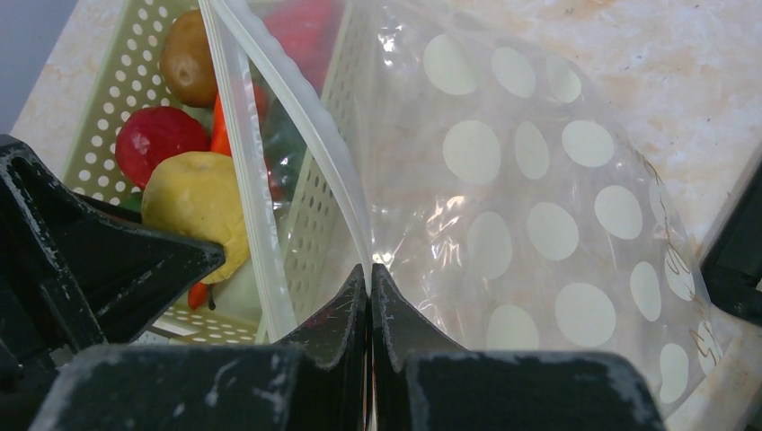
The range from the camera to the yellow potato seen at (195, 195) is 23 cm.
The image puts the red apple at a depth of 30 cm.
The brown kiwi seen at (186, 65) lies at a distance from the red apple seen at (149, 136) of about 7 cm.
